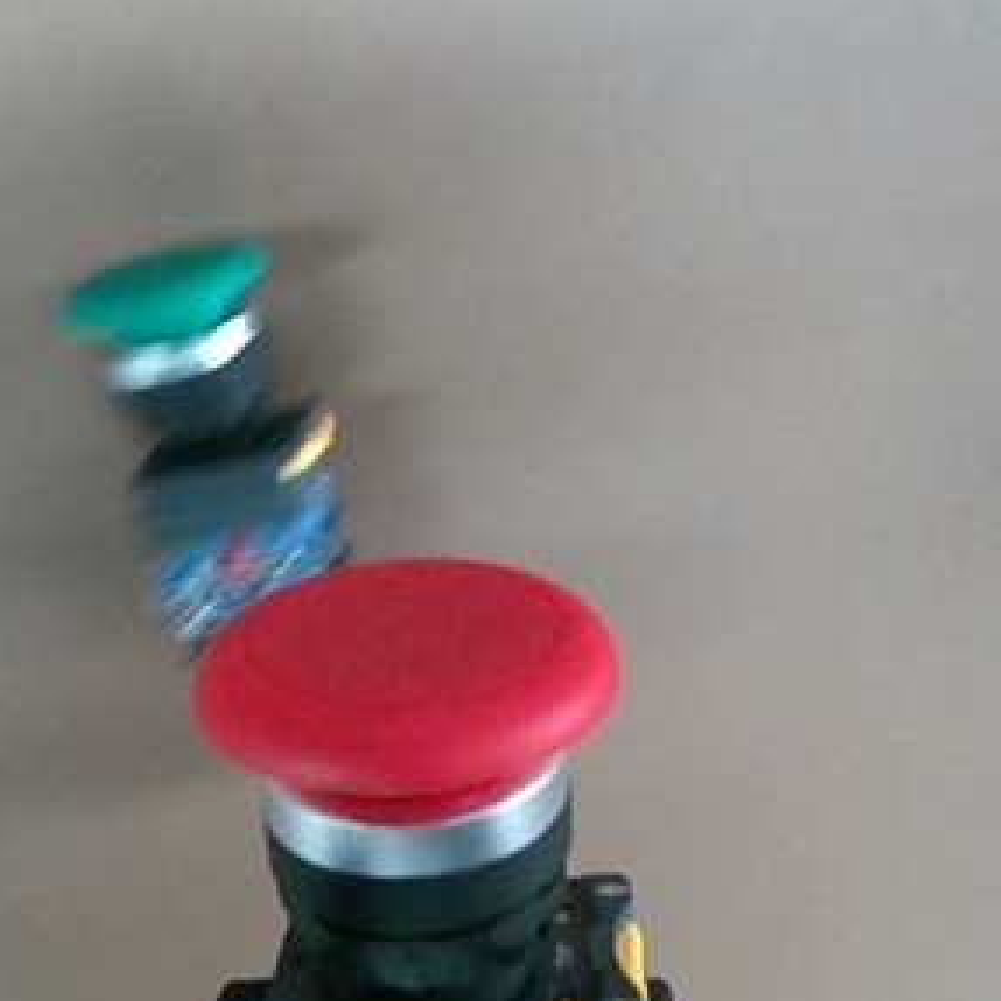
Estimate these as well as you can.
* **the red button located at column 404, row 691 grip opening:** 40 millimetres
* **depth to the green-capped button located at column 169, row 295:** 257 millimetres
